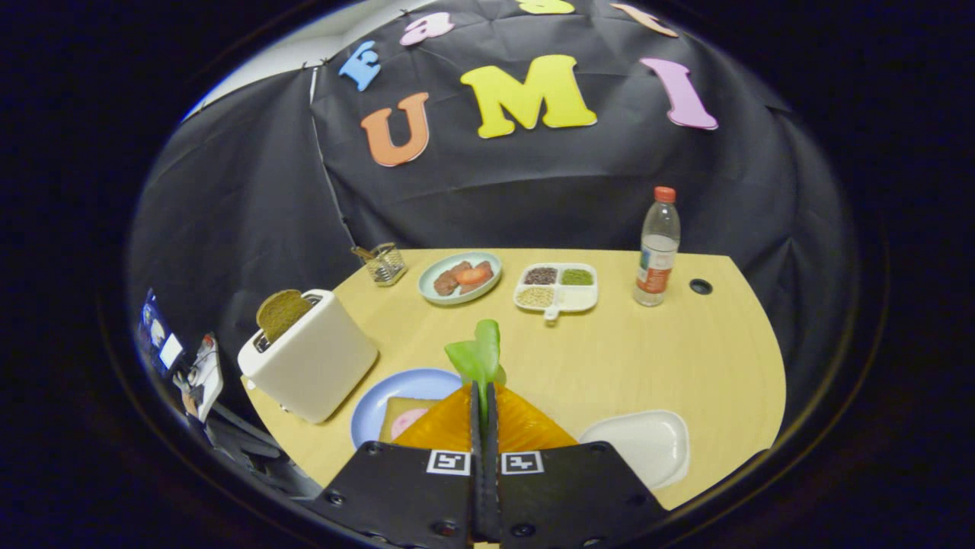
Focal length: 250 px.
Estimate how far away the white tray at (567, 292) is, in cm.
49.1
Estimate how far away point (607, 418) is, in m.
0.229
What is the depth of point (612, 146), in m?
0.509
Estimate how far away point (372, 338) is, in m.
0.448
